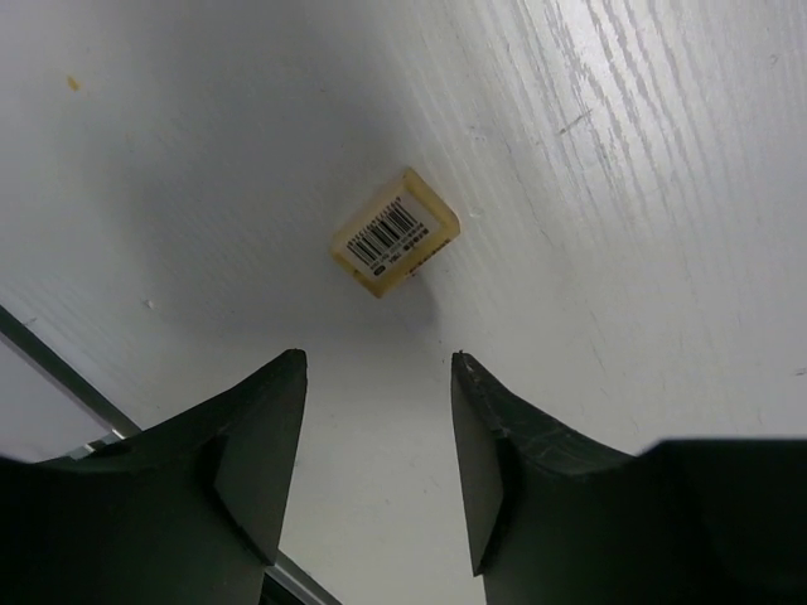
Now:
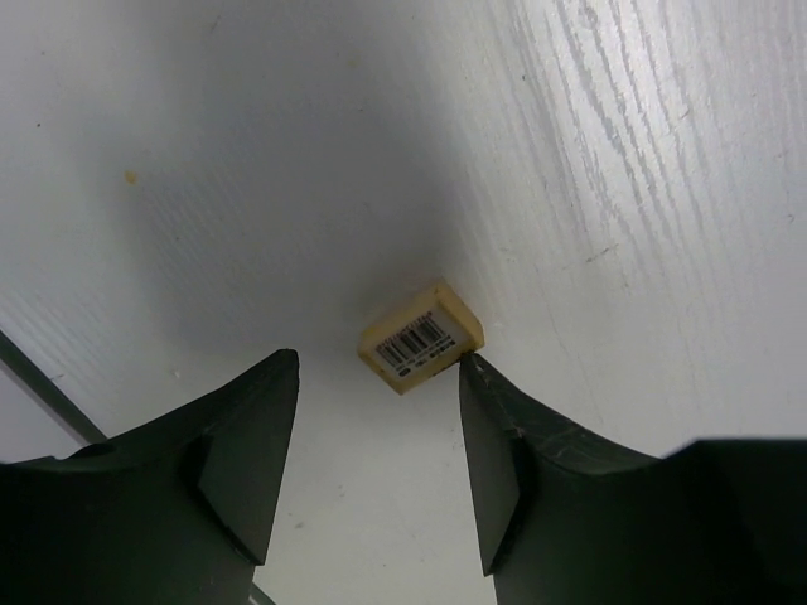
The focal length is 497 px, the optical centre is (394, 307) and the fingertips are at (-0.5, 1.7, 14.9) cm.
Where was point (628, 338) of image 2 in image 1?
[612, 218]
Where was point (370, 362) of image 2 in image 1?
[343, 262]
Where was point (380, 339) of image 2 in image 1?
[350, 236]
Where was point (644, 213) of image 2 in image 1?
[617, 70]
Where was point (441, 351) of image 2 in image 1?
[415, 241]
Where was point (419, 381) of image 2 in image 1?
[396, 280]
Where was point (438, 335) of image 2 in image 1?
[410, 224]
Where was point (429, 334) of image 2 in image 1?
[401, 223]
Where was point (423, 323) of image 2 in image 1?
[392, 211]
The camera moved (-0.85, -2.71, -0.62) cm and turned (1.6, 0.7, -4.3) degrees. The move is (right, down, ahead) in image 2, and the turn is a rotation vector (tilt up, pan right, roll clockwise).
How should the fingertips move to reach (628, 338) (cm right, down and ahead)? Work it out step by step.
In image 1: (612, 218)
Lens distortion: small
With the camera's turn undone = (612, 218) rotated by (-1.6, -0.7, 4.3) degrees = (609, 249)
Shift in y = 249 − 338 = -89 px
Pixels from centre = 249 − 307 = -58 px
Depth = (focal length × move down − pixels from centre × move ahead) / shift = (497 × (-2.71) − (-58) × (-0.62)) / (-89) = (-1346.87 − 35.96) / (-89) = -1382.83 / (-89) = 15.5 cm
Right of the camera = (x − centre x) × depth / focal length = (628 − 394) × 15.5 / 497 = 7.3 cm
Down from the camera = (y − centre y) × depth / focal length = (338 − 307) × 15.5 / 497 = 1.0 cm
From the fingertips = (right, down, depth) − fingertips = (7.3, 1.0, 15.5) − (-0.5, 1.7, 14.9) = (7.8, -0.7, 0.6) cm
Is that point where the fingertips would close? no
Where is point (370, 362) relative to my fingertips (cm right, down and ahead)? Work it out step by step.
In image 1: (343, 262)
Lens distortion: small
With the camera's turn undone = (343, 262) rotated by (-1.6, -0.7, 4.3) degrees = (340, 272)
Shift in y = 272 − 362 = -90 px
Pixels from centre = 272 − 307 = -35 px
Depth = (focal length × move down − pixels from centre × move ahead) / shift = (497 × (-2.71) − (-35) × (-0.62)) / (-90) = (-1346.87 − 21.7) / (-90) = -1368.57 / (-90) = 15.2 cm
Right of the camera = (x − centre x) × depth / focal length = (370 − 394) × 15.2 / 497 = -0.7 cm
Down from the camera = (y − centre y) × depth / focal length = (362 − 307) × 15.2 / 497 = 1.7 cm
From the fingertips = (right, down, depth) − fingertips = (-0.7, 1.7, 15.2) − (-0.5, 1.7, 14.9) = (-0.2, 0.0, 0.3) cm
Is that point where the fingertips would close? yes
